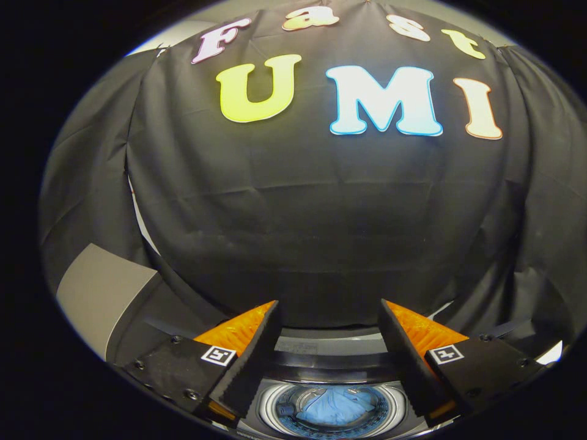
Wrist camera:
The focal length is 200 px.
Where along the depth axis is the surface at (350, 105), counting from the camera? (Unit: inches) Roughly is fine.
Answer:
approximately 20 inches
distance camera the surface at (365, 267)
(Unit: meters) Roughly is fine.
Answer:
approximately 0.71 meters
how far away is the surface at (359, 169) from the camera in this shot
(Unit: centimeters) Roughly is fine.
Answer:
approximately 58 centimeters
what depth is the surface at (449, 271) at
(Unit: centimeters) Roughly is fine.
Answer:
approximately 65 centimeters
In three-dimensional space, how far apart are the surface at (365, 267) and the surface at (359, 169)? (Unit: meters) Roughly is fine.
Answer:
approximately 0.42 meters
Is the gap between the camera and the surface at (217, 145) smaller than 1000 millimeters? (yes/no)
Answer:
yes
